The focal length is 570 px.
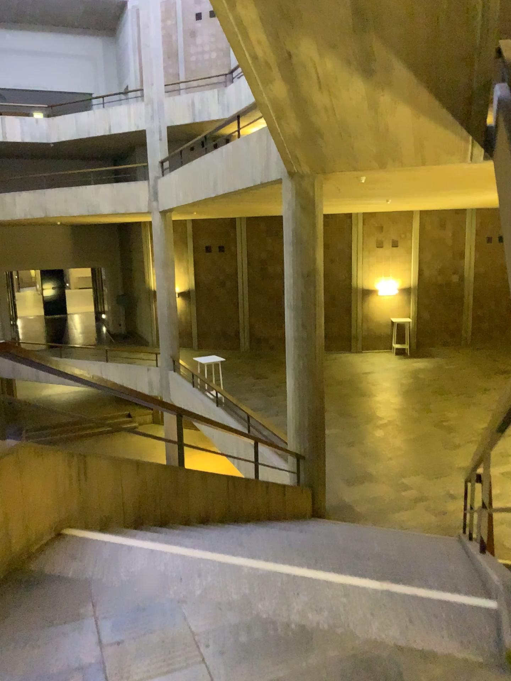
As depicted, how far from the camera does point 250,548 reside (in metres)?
2.79

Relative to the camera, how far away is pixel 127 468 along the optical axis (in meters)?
3.34

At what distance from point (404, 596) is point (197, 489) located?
2343mm

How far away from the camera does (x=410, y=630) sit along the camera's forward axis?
1.94 meters

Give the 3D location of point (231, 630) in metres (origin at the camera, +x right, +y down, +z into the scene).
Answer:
(-0.08, 1.04, 1.97)

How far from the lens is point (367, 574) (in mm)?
2299

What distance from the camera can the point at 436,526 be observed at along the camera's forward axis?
4.51 m

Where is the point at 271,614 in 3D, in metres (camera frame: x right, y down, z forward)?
(0.06, 1.02, 2.05)

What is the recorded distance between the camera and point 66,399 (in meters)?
2.91

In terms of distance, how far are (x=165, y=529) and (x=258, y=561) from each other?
0.98 meters

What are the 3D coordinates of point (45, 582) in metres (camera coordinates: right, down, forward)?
(-0.84, 1.01, 2.29)

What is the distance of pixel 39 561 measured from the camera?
8.00ft

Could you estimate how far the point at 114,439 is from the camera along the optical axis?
3309mm

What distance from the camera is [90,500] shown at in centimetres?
296
